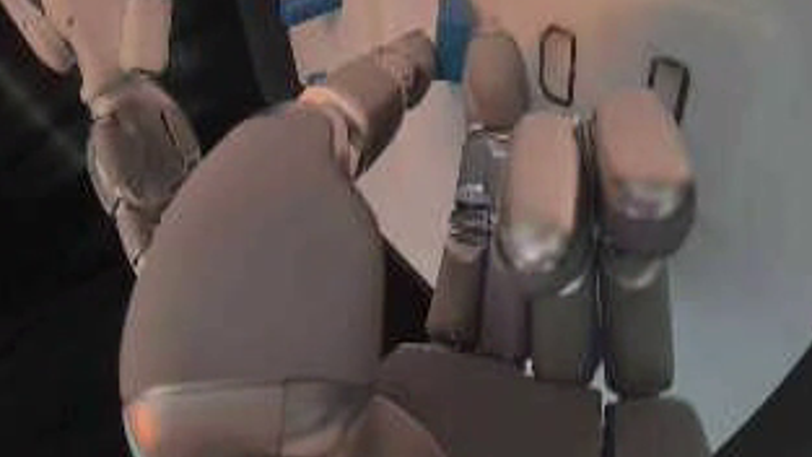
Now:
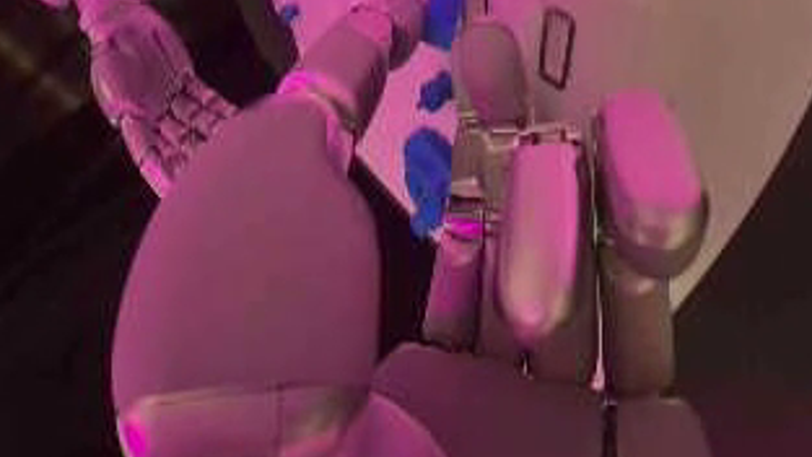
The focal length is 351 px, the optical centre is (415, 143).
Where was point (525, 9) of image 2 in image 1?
[622, 59]
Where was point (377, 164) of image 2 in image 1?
[412, 249]
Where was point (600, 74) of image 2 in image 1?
[714, 128]
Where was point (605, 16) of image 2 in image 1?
[722, 62]
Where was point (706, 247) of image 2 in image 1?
out of view
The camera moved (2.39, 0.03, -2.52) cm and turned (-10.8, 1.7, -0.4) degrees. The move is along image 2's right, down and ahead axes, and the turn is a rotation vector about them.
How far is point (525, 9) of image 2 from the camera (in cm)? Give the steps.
Match in image 1: (622, 59)
Lens distortion: too large to triangulate
Estimated depth ≈ 11.9 cm
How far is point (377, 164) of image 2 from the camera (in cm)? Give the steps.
Match in image 1: (412, 249)
Lens distortion: too large to triangulate
Estimated depth ≈ 32.6 cm
